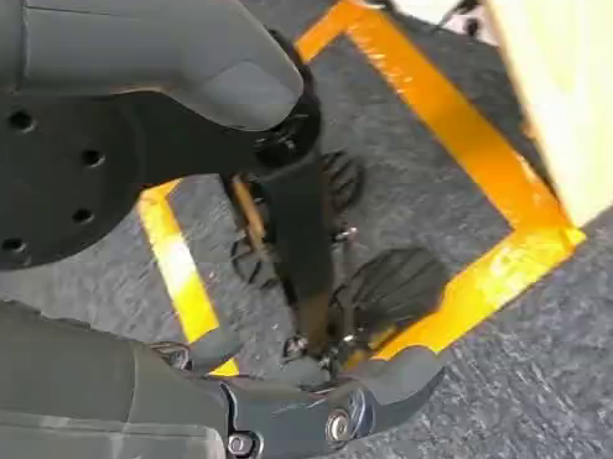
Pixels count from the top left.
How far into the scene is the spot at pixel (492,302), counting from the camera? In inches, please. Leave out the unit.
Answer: 24.6
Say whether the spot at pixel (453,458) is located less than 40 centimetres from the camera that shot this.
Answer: No.
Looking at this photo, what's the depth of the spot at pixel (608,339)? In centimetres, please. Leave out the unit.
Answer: 56.2
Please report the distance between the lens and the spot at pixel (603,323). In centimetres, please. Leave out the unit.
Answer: 57.0
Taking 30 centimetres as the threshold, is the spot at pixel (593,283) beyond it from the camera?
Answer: Yes.
